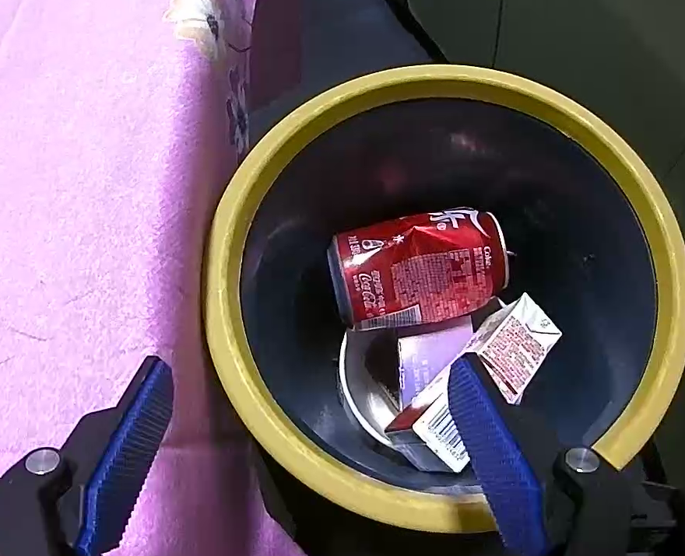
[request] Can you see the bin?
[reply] yes
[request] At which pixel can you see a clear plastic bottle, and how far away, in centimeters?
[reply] There isn't a clear plastic bottle in this view.
